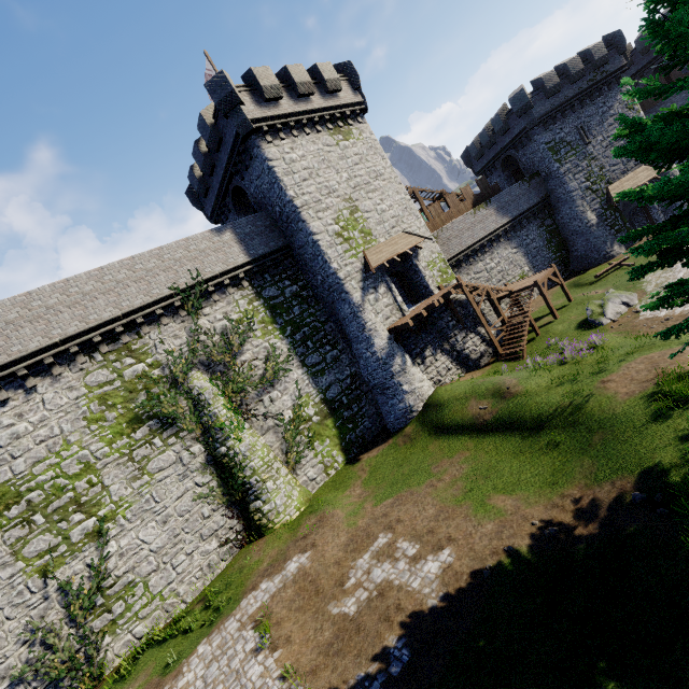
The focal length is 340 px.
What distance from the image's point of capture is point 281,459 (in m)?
19.8

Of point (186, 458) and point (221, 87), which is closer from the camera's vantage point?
point (186, 458)

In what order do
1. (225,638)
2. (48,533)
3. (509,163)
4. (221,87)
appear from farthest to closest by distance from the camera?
(509,163), (221,87), (48,533), (225,638)

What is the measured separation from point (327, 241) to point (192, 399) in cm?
1188

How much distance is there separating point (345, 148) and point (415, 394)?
56.3 feet

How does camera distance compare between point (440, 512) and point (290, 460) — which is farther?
point (290, 460)

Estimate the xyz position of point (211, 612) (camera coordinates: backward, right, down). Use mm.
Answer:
(-14477, -5587, 11242)

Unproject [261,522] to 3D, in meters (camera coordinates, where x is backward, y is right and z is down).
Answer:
(-17.58, -4.26, 9.09)

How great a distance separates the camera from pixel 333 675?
935 cm

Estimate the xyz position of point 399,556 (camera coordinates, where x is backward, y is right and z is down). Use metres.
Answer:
(-12.36, 1.99, 7.59)

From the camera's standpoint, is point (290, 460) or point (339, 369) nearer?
point (290, 460)

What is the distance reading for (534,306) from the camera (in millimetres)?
30047

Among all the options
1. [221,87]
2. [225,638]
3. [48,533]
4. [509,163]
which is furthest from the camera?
[509,163]

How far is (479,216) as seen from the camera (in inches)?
1195

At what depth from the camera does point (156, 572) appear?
15820 millimetres

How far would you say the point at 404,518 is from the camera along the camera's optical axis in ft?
46.5

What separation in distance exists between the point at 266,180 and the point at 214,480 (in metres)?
17.4

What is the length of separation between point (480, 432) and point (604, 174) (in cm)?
3000

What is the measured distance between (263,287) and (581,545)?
62.3 feet

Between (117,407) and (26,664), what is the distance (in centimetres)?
983

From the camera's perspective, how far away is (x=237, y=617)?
1320 cm

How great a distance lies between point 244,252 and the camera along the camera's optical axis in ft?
68.4

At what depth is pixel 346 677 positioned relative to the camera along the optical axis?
9102 millimetres
